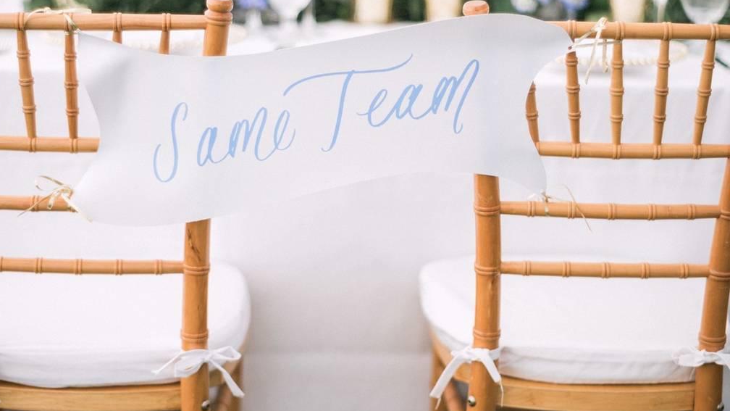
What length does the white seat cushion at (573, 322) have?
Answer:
about 0.39 m
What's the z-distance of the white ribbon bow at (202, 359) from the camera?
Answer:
about 1.91 m
